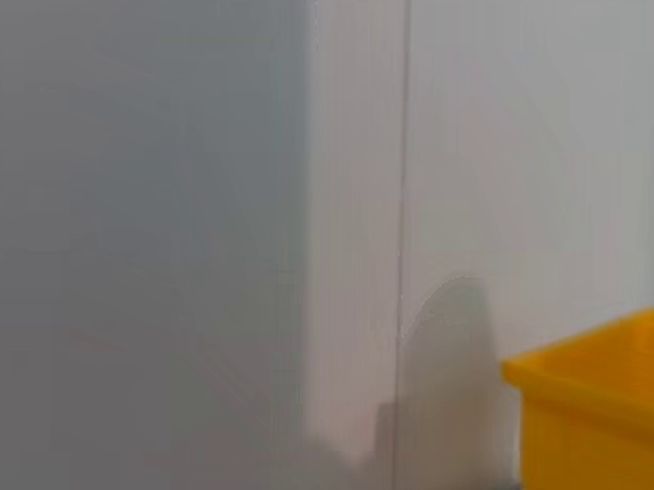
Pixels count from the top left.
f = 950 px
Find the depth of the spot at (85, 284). Approximately 14.2 in.
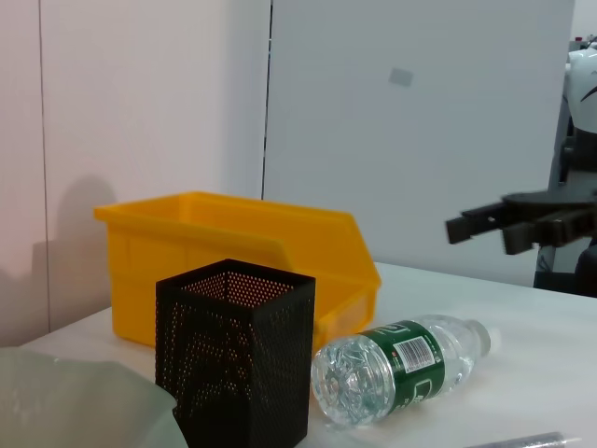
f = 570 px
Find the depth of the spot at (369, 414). Approximately 14.6 in.
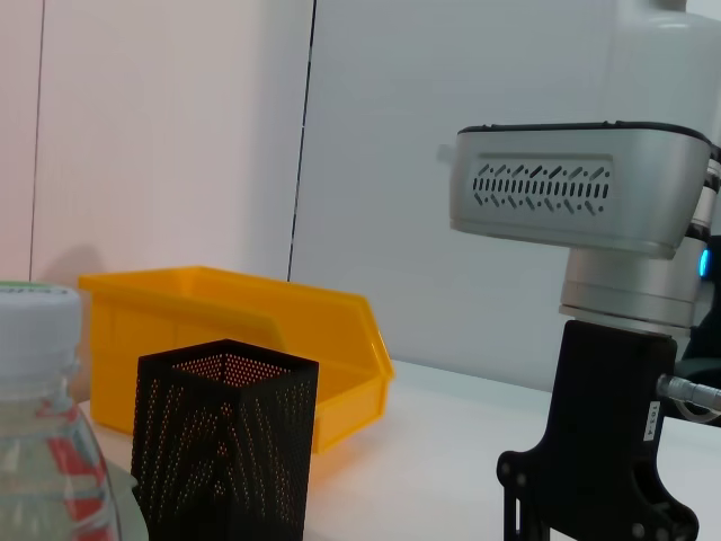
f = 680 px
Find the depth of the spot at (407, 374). Approximately 31.2 in.
